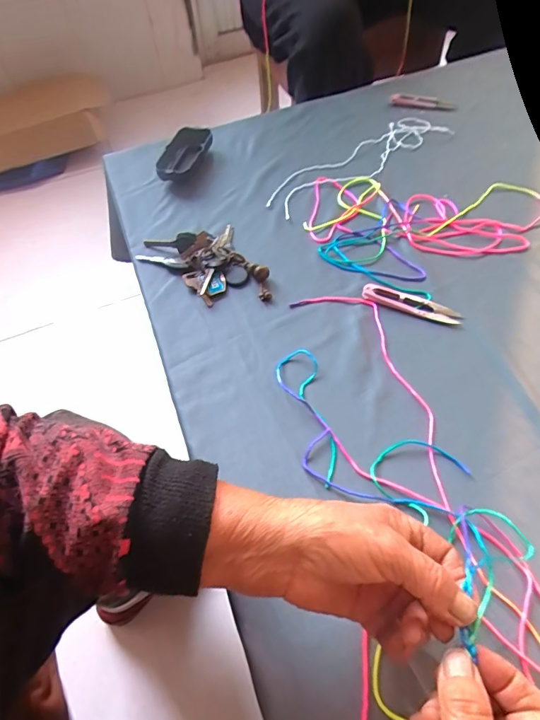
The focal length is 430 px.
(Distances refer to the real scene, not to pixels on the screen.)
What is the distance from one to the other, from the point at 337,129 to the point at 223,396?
1.644 ft

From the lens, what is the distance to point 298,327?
451 mm

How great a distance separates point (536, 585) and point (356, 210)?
43.9 cm

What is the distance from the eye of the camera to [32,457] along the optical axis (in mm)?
255

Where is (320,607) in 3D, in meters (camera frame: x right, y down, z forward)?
(0.031, 0.150, 0.258)

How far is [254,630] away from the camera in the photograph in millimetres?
301

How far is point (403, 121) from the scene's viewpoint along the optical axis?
2.208ft

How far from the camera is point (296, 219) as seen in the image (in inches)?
21.68

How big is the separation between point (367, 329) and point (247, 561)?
26.6 cm

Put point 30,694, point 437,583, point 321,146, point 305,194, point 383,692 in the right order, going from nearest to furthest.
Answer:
point 437,583 → point 383,692 → point 30,694 → point 305,194 → point 321,146

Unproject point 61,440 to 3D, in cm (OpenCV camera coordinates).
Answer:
(-13.2, 5.1, 27.0)

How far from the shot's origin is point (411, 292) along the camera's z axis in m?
0.46

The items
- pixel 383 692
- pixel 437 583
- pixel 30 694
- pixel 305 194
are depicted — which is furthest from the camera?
pixel 305 194

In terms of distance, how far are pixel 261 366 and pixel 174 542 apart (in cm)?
21.4

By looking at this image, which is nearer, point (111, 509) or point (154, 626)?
point (111, 509)

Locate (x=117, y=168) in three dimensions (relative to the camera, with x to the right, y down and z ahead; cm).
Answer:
(-23.2, -29.1, 65.1)

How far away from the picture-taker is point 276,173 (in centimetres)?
61.9

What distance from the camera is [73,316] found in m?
1.17

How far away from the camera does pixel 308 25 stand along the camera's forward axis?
79.4 cm

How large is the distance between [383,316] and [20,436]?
13.47 inches

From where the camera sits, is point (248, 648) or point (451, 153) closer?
point (248, 648)

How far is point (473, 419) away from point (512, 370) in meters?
0.07

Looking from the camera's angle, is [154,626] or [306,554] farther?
[154,626]
